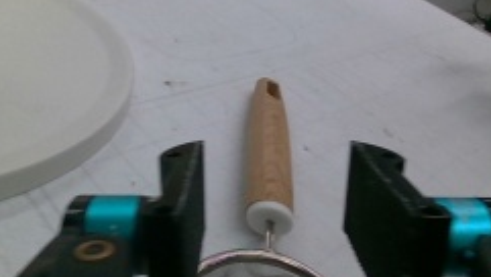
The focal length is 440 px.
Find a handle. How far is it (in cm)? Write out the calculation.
Location: (267, 168)
Edges: (249, 155), (290, 155)
Size in pixels = 290 − 249 = 41 px
True size ≈ 2.0 cm
Distance from the camera = focal length × true size ÷ size in pixels = 440 × 2.0 ÷ 41 = 21.5 cm
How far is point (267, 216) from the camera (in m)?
0.185
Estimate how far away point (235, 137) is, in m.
0.242
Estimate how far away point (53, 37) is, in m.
0.248
